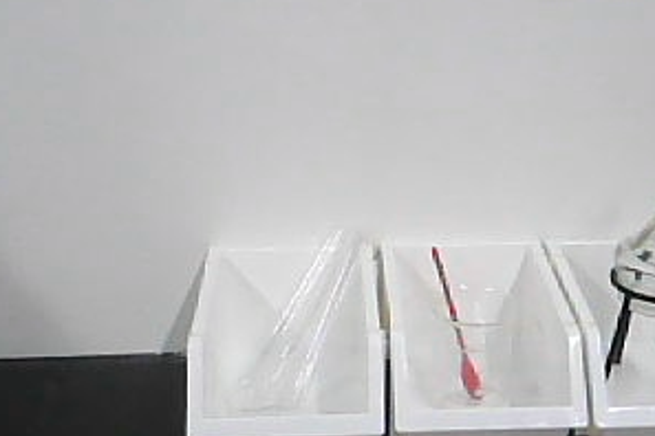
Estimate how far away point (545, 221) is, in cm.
103.4
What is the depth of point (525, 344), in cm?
104.9
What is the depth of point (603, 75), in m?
0.982
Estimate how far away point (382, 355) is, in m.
0.867
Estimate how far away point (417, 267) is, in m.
1.035
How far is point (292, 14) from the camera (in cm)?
94.3
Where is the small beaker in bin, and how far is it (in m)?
(484, 346), 0.998 m
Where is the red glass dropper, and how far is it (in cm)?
(470, 375), 98.8 cm
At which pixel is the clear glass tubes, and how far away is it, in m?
(278, 371), 1.011 m
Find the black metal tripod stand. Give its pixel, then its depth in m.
(623, 318), 1.050 m
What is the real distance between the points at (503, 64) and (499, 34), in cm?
2.8
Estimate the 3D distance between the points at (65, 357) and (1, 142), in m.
0.221
